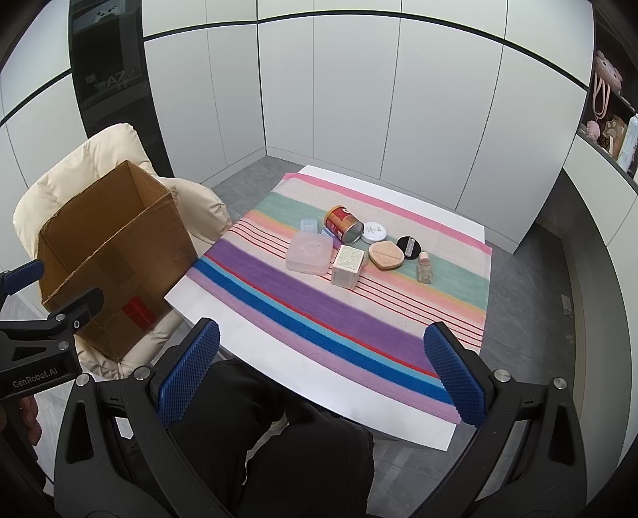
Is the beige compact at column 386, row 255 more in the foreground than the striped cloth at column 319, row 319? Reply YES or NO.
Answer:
NO.
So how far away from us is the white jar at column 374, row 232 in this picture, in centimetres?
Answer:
49.9 centimetres.
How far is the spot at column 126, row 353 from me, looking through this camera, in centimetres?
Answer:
34.8 centimetres.
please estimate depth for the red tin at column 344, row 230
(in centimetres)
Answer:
46.2 centimetres.
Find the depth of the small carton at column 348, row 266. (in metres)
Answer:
0.394 metres.
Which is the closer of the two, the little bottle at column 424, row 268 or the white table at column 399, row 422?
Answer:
The white table.
